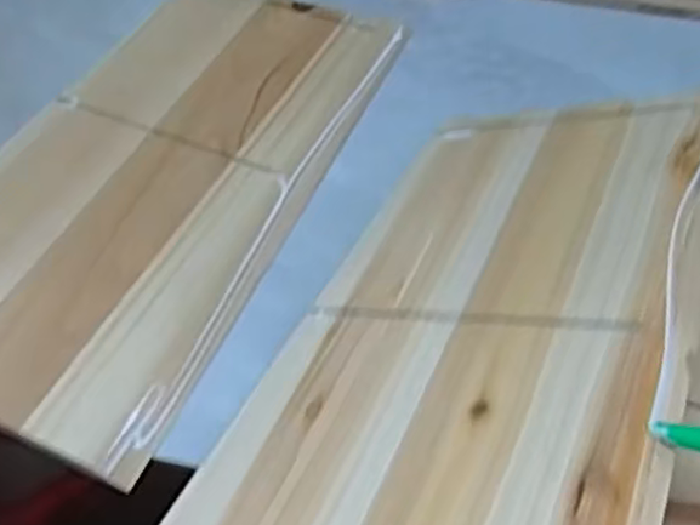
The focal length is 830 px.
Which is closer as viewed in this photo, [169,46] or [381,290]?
[381,290]

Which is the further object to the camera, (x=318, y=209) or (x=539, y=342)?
(x=318, y=209)

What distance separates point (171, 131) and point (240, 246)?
0.107 m

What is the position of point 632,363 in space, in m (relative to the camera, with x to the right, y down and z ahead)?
(0.111, 0.039, 0.320)

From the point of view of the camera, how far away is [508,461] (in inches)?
12.36

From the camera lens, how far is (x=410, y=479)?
13.10 inches

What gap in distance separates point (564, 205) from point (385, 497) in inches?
6.59

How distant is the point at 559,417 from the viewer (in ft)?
1.037

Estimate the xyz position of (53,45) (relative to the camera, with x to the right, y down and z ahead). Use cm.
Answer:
(-22.8, -17.0, 66.1)

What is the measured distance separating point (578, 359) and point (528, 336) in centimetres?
2.9

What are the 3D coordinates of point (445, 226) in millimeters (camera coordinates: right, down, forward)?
(52, -20, 443)

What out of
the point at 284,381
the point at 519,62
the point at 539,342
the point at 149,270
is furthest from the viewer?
the point at 519,62

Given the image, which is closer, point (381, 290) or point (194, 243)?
point (381, 290)

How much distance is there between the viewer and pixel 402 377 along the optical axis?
377 millimetres

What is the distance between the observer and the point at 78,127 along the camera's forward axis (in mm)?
561

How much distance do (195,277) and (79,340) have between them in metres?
0.071

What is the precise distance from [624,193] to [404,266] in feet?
0.386

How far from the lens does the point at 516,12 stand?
613 mm

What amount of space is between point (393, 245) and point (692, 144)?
16.2 cm

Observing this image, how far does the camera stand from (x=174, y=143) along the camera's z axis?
0.551 m

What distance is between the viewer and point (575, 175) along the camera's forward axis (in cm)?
41.6

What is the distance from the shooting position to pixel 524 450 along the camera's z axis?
314 millimetres

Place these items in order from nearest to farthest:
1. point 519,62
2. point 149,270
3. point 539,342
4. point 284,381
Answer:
point 539,342, point 284,381, point 149,270, point 519,62
